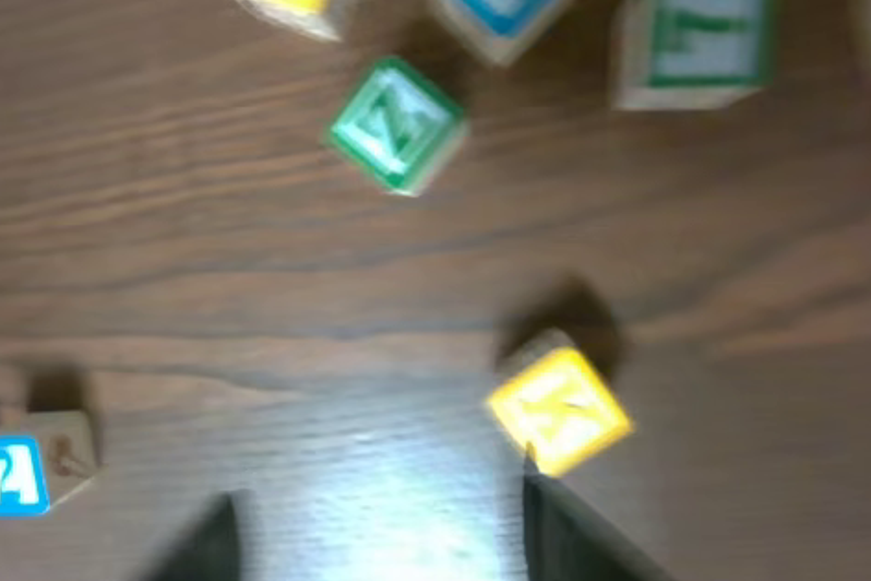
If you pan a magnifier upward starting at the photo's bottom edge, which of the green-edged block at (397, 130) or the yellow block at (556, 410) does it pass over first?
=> the yellow block
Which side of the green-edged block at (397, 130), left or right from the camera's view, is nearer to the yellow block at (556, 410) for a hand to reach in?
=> right
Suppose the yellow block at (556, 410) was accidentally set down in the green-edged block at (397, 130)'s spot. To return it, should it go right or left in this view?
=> right
